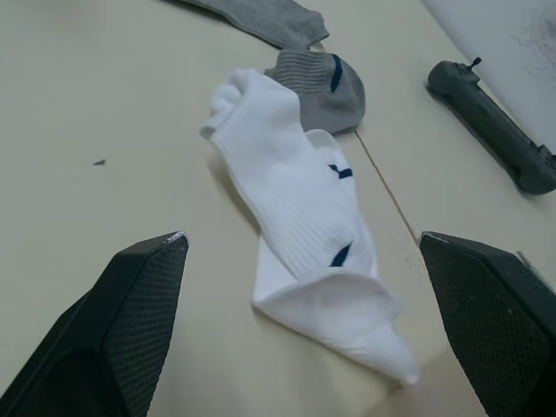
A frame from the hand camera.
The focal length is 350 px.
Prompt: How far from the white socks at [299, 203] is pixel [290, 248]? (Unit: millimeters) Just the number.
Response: 33

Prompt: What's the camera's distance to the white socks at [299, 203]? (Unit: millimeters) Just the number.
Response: 223

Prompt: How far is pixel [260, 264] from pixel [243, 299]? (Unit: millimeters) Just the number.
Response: 24

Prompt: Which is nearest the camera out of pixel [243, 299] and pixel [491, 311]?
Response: pixel [491, 311]

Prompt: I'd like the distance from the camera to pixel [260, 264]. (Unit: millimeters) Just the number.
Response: 206

